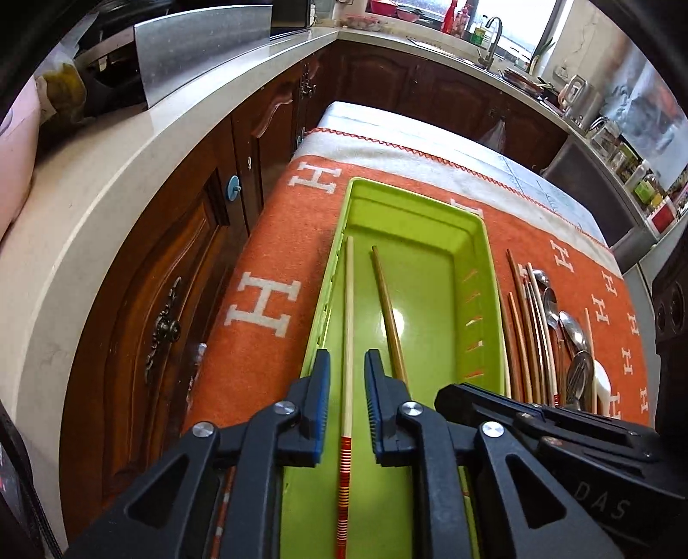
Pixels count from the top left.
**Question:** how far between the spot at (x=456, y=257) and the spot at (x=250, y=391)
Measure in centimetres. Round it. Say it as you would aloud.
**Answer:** Twenty centimetres

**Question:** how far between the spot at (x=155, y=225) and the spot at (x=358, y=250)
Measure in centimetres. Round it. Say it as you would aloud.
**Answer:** Eighteen centimetres

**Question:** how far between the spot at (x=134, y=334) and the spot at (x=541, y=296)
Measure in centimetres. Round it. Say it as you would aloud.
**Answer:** Forty centimetres

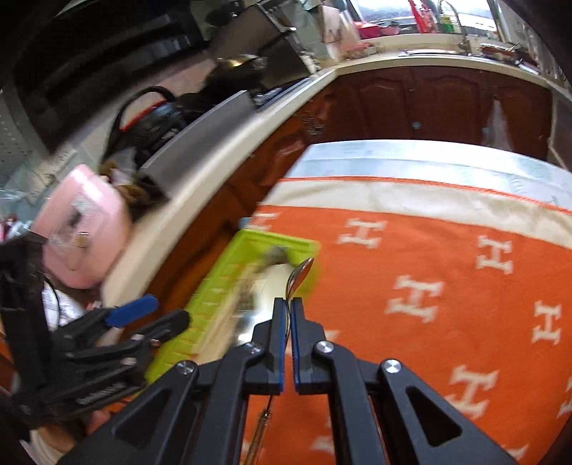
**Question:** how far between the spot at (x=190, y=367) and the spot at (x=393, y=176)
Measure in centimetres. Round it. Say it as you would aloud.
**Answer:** Thirty-five centimetres

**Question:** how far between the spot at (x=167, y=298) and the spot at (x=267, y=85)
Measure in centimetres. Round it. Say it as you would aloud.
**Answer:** One hundred two centimetres

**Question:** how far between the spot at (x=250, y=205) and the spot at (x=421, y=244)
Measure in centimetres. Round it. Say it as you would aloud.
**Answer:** Thirty-nine centimetres

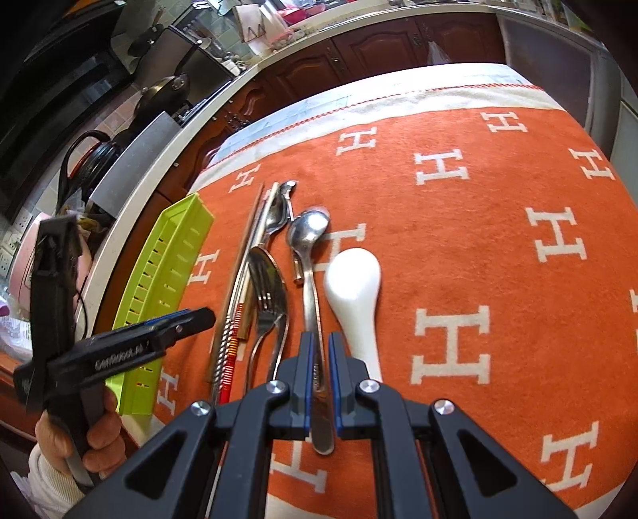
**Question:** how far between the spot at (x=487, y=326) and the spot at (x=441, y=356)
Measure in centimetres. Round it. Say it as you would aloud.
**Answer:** Three centimetres

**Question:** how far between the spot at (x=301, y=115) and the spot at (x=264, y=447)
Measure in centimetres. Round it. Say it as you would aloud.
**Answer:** Forty-six centimetres

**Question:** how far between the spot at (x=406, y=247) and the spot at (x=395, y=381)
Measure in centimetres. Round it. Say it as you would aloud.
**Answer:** Nine centimetres

